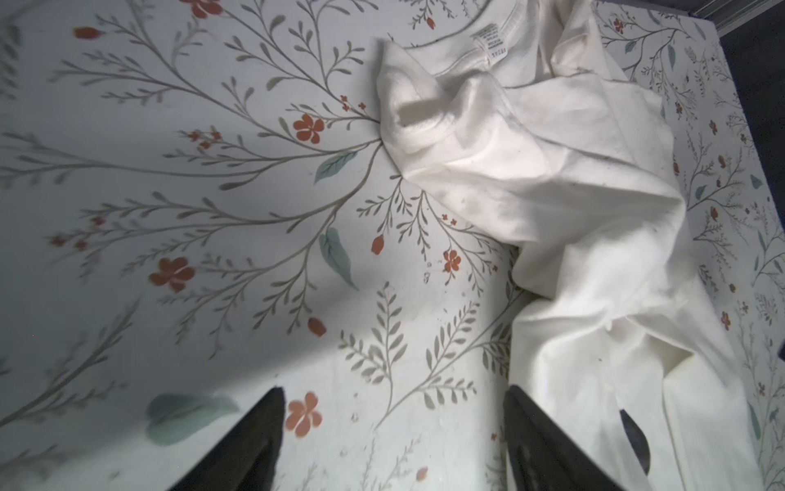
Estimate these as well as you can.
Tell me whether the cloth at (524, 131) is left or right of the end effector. right
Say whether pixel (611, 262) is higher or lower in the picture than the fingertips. higher
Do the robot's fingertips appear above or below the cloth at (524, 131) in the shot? below
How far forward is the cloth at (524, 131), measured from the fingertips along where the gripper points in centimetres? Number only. 12.8
